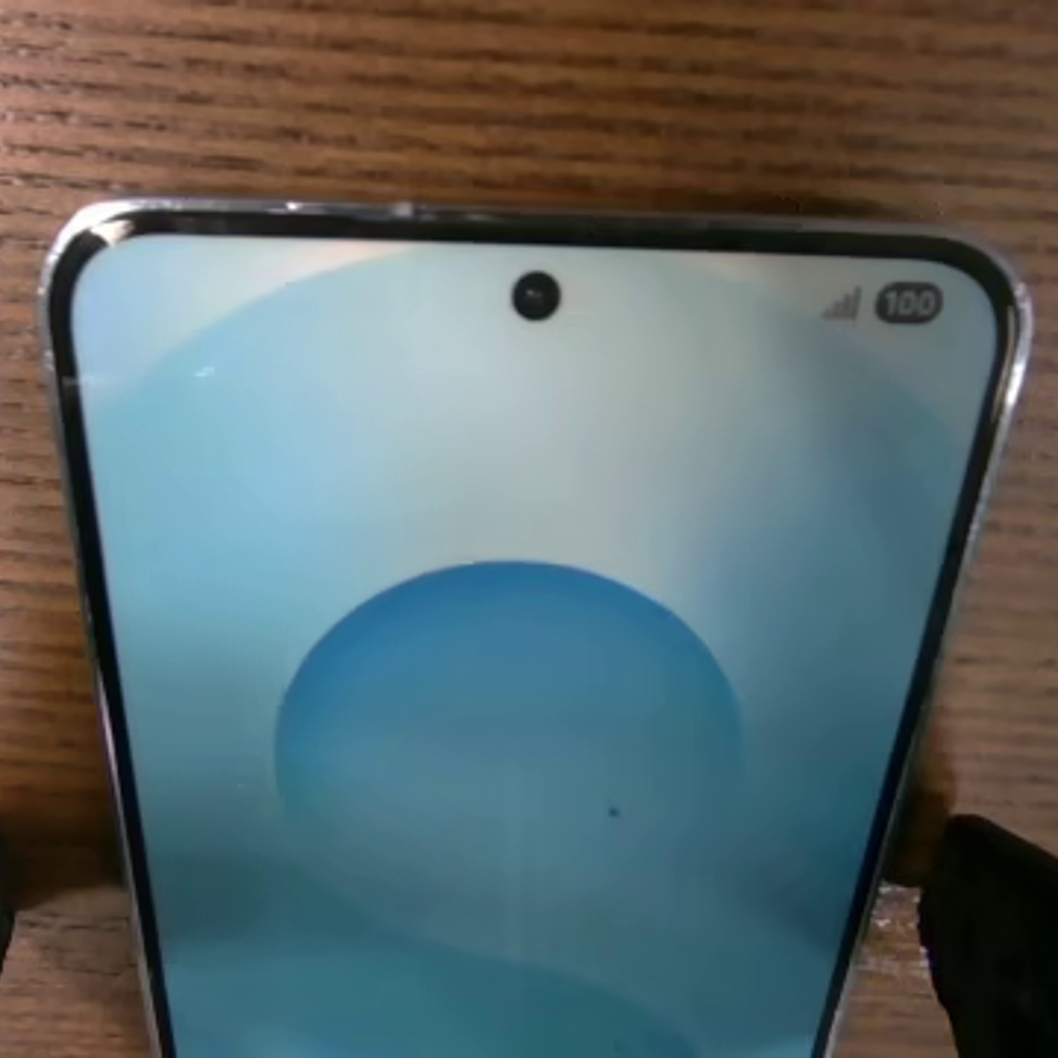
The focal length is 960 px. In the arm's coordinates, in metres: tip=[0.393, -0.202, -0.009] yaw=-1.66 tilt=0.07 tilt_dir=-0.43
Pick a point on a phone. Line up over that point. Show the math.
Phone: at (527, 471)
Where the gripper would land: (465, 869)
Error right in the picture ~ 0.004 m
Error up in the picture ~ 0.044 m
Picture right, in the arm's axes = (cos(yaw), sin(yaw)) = (cos(-1.66), sin(-1.66)) = (-0.089, -0.996)
Picture up, in the arm's axes = (-sin(yaw), cos(yaw)) = (0.996, -0.089)
Move = error right * picture right + error up * picture up = 0.004 * (-0.089, -0.996) + 0.044 * (0.996, -0.089) = (0.043, -0.008) m
New position = tip + move = (0.393, -0.202) + (0.043, -0.008) = (0.436, -0.210) m
Length of the move = sqrt(0.043**2 + (-0.008)**2) = 0.044 m
Already lined up (within 0.02 m)? 0.044 >= 0.02, so no
